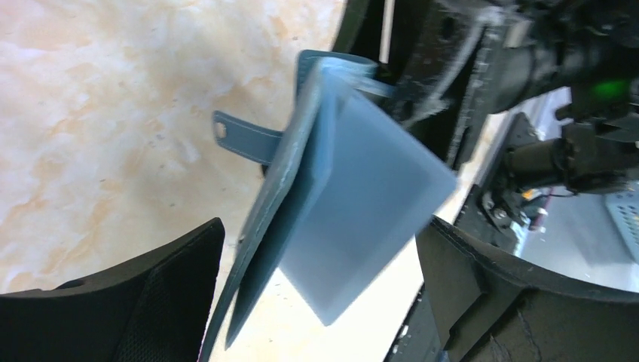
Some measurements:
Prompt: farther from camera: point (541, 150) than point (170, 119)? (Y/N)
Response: Y

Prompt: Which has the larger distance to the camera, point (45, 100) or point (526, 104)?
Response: Point (526, 104)

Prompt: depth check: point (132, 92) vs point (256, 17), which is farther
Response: Point (256, 17)

